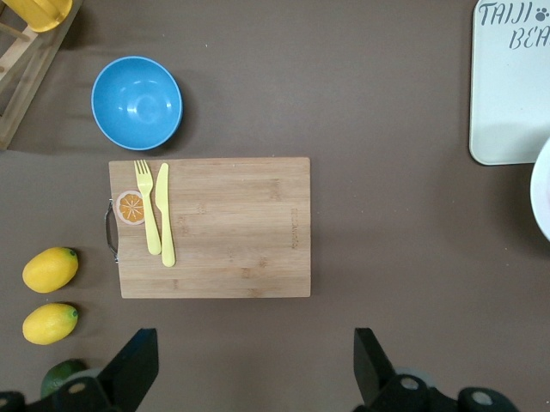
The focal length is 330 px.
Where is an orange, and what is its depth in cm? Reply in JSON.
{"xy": [129, 208], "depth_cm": 55.3}
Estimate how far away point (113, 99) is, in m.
0.513
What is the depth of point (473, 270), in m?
0.577
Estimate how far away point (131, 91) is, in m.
0.523
